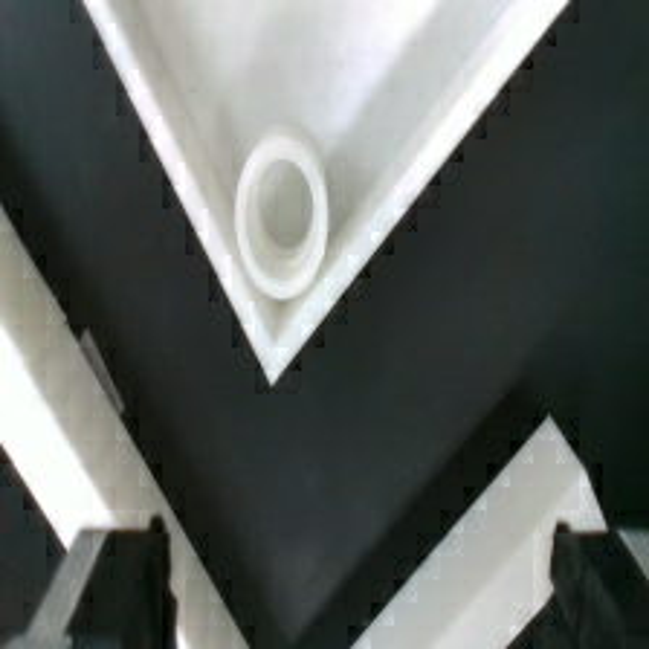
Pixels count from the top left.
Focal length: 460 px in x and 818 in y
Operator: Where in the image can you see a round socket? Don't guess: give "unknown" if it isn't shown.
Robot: (282, 212)
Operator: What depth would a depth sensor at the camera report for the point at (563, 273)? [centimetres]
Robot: 19.7
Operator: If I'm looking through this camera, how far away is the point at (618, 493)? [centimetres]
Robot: 21.5
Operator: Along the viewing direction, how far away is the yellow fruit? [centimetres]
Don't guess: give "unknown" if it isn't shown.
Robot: unknown
